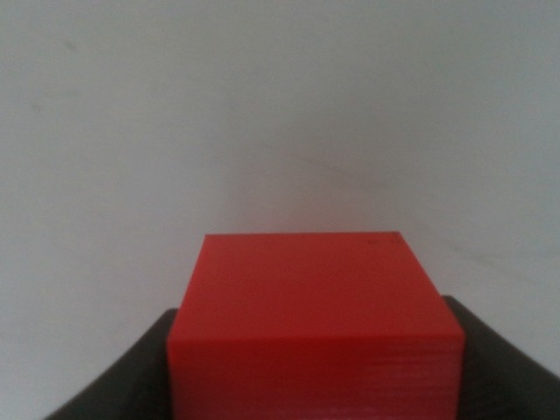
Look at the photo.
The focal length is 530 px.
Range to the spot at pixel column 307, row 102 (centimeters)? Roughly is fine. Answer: The camera is 15 cm from the spot at pixel column 307, row 102.
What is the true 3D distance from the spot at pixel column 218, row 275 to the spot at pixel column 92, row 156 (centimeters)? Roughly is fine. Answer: Around 6 cm, point to point.
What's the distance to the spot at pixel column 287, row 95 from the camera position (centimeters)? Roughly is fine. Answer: Roughly 15 cm from the viewpoint.
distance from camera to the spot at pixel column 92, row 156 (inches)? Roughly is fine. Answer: Around 6 in.
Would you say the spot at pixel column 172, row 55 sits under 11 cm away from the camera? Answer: No.
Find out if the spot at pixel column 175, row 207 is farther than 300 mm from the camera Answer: No.
